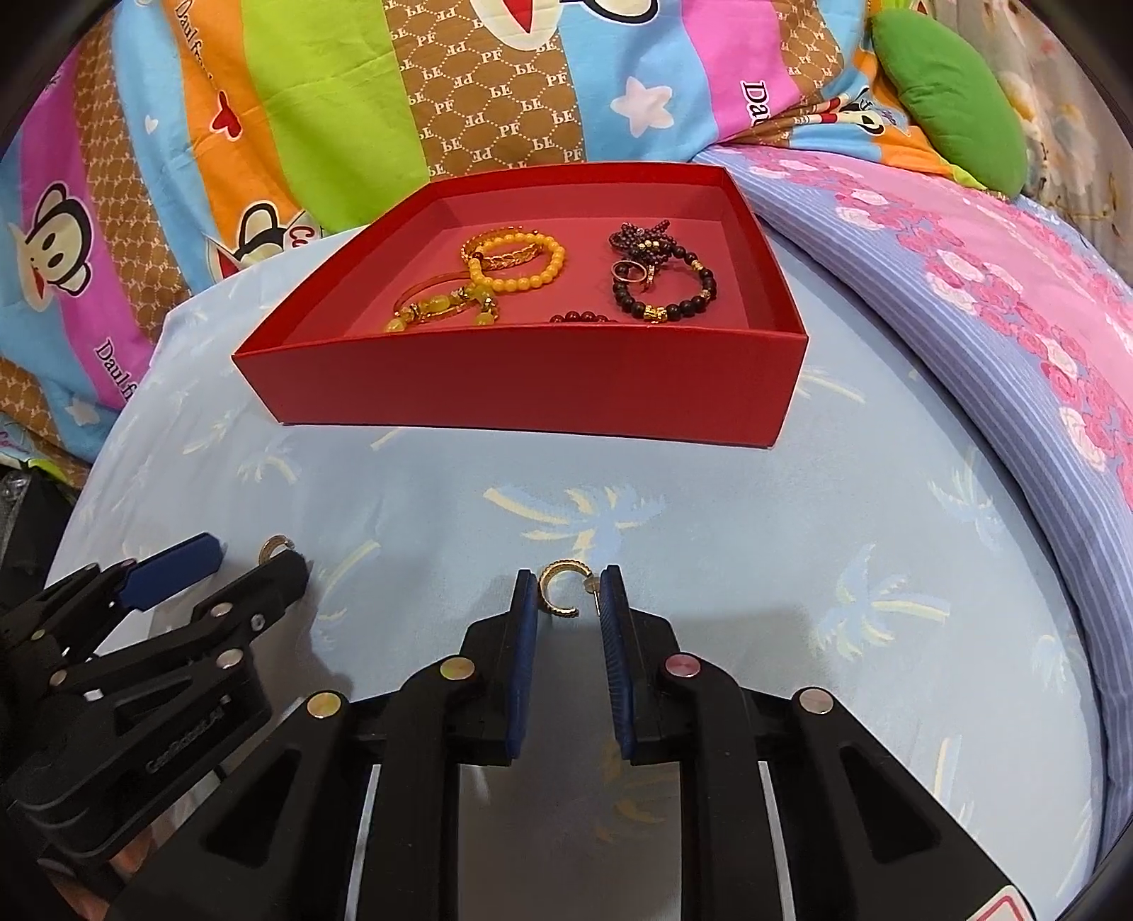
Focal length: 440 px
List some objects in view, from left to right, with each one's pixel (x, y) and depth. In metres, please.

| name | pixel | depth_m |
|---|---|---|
| yellow bead bracelet | [407, 313] | 0.230 |
| yellow bead bracelet | [556, 253] | 0.253 |
| red box | [561, 356] | 0.136 |
| black bead bracelet | [673, 312] | 0.203 |

